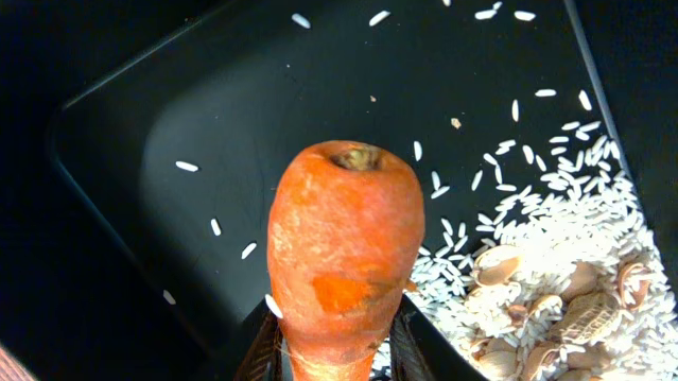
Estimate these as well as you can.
sensor-to-surface at x=503, y=237 distance (cm): 12.4
sensor-to-surface at x=214, y=107 distance (cm): 10.8
sensor-to-surface at x=325, y=286 distance (cm): 6.9
sensor-to-surface at x=145, y=28 distance (cm): 9.5
